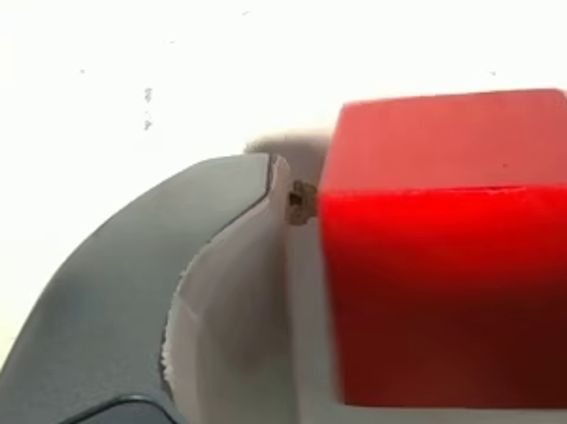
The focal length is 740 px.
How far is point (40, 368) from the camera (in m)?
0.081
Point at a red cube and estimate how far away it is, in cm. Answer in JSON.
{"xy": [462, 277], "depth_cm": 10.5}
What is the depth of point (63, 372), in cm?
7.9
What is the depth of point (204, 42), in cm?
13.8
